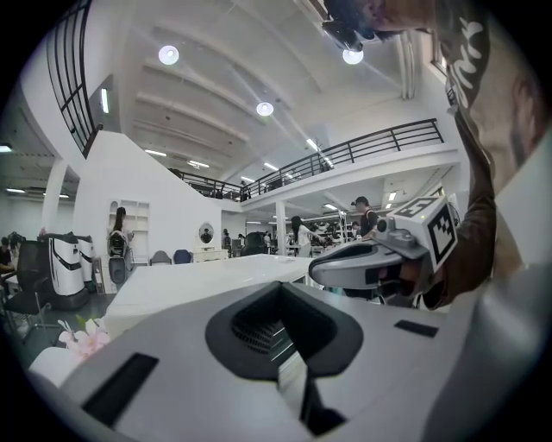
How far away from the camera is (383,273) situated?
11.8 centimetres

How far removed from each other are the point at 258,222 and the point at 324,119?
4952 millimetres

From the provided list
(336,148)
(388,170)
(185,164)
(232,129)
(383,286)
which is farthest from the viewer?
(185,164)

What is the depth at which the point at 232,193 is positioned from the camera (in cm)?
561.7

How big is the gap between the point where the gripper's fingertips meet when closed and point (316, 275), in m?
0.05

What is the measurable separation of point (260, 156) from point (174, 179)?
354.8 centimetres

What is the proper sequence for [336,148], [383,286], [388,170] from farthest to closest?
[336,148]
[388,170]
[383,286]

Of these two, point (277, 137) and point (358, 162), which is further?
point (277, 137)

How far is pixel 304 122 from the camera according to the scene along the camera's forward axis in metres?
3.87

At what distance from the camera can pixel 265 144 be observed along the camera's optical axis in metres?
4.88

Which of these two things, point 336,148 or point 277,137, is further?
point 277,137

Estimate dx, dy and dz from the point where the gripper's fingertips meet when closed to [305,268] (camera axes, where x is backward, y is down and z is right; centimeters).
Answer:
(-17.2, 5.8, 5.6)

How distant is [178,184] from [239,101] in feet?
10.87

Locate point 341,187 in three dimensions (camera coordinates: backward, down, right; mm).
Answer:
(-3468, -925, 1825)

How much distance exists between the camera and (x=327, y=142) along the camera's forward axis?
4.14 meters

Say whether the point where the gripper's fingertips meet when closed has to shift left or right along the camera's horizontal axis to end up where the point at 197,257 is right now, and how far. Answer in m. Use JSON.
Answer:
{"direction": "left", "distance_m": 1.995}

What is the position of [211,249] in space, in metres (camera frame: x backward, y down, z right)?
(-3.497, 0.847, -1.907)

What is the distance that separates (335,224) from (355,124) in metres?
3.11

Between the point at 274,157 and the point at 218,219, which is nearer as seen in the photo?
the point at 218,219

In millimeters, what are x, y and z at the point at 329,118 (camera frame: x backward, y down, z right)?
(-3588, -3430, 1742)

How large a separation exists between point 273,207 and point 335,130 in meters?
3.50

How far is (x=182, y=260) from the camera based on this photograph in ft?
8.88

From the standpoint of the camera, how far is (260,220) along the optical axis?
6065mm

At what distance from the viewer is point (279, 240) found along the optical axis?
4336 millimetres

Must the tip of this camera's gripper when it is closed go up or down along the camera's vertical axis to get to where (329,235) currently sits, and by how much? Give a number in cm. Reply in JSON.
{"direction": "down", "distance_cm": 38.0}

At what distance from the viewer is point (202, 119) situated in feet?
12.14

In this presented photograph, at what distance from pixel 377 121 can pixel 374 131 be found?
41.8 centimetres
